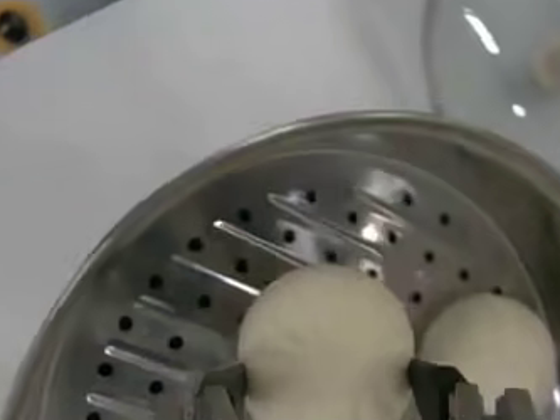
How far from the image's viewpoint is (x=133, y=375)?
0.844ft

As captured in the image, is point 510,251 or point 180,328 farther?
point 510,251

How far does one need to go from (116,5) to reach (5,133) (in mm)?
119

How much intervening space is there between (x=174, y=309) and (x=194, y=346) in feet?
0.068

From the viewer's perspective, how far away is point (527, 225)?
0.961 feet

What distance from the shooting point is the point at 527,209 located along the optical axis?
0.284m

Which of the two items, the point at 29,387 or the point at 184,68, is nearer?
the point at 29,387

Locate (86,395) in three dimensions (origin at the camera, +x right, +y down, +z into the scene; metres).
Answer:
(-0.088, 0.084, 0.250)

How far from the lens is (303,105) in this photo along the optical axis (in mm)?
440

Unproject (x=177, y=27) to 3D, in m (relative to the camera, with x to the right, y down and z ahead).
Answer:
(-0.074, -0.132, 0.419)

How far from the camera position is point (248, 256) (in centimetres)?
27.3

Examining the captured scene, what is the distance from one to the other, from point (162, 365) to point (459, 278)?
167 mm

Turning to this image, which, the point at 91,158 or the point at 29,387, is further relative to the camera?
the point at 91,158

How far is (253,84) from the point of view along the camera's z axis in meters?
0.430

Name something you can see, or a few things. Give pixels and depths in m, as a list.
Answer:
- perforated tray (185, 351): 0.264 m

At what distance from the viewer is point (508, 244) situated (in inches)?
12.05

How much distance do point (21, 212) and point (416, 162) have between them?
26.6 centimetres

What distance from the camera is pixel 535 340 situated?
0.885 feet
